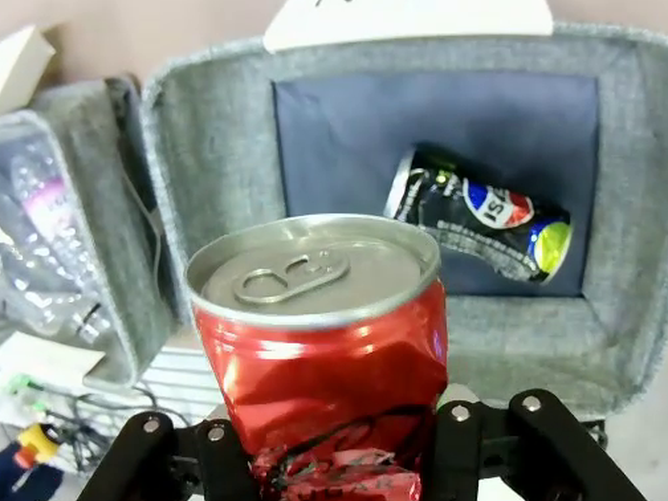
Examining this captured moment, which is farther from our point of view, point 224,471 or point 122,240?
point 122,240

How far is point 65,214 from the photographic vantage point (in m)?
0.33

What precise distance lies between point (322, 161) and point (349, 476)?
249mm

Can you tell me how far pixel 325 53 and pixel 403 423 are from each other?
23.5 centimetres

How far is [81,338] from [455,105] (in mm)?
368

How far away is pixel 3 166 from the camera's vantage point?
37.1cm

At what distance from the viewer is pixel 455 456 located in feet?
0.31

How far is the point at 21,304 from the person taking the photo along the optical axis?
39.9 cm

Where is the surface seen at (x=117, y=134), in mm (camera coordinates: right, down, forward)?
(-151, -81, 310)

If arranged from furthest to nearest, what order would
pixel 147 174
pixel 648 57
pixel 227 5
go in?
1. pixel 147 174
2. pixel 227 5
3. pixel 648 57

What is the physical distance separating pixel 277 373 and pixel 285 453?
1.9 cm

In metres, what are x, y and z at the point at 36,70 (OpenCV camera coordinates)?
(-0.224, -0.136, 0.301)

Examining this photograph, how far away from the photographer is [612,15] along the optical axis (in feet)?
0.80

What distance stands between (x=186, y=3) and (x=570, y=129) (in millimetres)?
270

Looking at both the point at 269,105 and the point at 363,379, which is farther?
the point at 269,105

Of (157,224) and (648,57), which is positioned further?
(157,224)

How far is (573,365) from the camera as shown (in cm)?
30.3

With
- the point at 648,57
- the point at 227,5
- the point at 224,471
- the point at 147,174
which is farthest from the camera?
the point at 147,174

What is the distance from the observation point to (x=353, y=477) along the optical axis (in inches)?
3.77

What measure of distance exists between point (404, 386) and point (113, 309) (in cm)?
25.9

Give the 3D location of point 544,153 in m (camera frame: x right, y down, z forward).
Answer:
(0.134, -0.062, 0.285)

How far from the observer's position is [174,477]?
10.9 centimetres

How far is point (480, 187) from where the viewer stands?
0.27 meters
